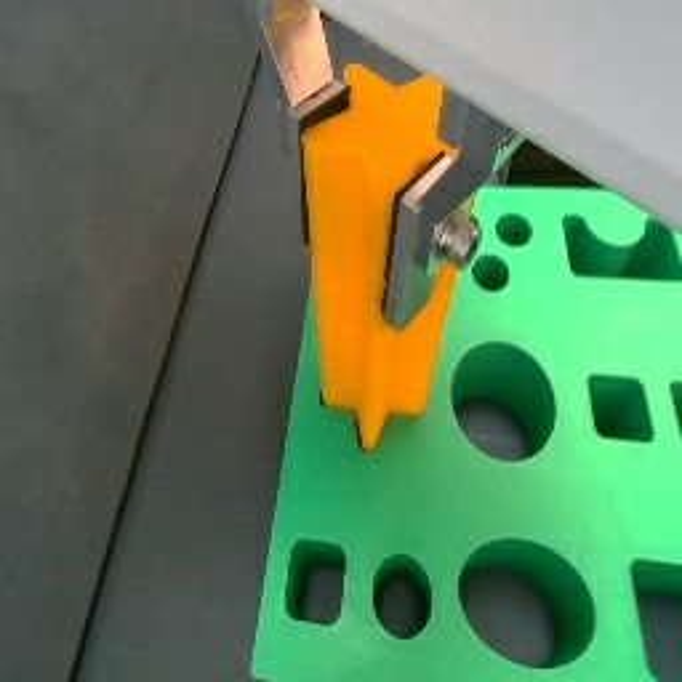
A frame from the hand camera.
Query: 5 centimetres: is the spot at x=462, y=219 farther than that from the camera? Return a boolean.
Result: True
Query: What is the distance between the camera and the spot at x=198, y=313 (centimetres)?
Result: Depth: 32.6 centimetres.
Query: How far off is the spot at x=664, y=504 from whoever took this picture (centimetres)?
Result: I'd say 18.6 centimetres.
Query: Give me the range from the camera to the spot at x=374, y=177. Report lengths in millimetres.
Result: Close to 119 millimetres.
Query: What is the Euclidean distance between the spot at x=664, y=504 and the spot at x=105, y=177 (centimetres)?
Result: About 36.4 centimetres.
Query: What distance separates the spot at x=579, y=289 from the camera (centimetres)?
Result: Maybe 23.8 centimetres.
